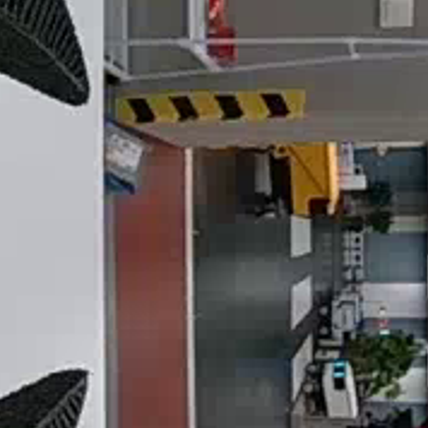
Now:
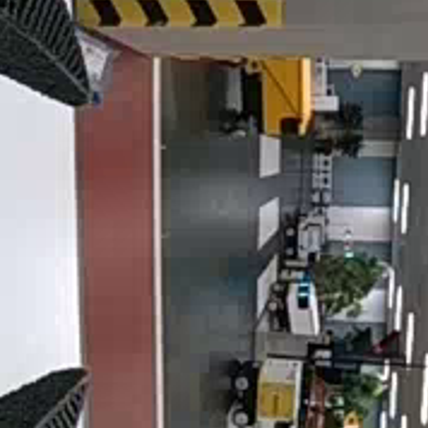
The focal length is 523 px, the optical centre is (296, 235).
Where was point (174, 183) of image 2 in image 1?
[205, 266]
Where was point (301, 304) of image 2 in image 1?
[338, 385]
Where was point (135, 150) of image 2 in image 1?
[169, 235]
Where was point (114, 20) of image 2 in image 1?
[148, 117]
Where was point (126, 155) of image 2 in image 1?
[160, 240]
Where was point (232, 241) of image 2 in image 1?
[265, 322]
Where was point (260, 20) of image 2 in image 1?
[285, 111]
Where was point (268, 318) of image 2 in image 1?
[303, 400]
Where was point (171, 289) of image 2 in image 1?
[204, 372]
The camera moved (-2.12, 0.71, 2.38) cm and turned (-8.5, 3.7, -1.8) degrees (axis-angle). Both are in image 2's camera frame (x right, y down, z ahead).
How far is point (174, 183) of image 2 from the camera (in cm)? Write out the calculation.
Match in image 1: (205, 266)
Lens distortion: small
Corrected for the turn = (205, 266) rotated by (8.5, -3.7, 1.8) degrees = (170, 185)
Shift in x = 170 - 174 = -4 px, too small to triangulate
Depth ≈ 347.0 cm
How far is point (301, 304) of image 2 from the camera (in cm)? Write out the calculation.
Match in image 1: (338, 385)
Lens distortion: small
Corrected for the turn = (338, 385) rotated by (8.5, -3.7, 1.8) degrees = (300, 304)
Shift in x = 300 - 301 = -1 px, too small to triangulate
Depth ≈ 755.1 cm
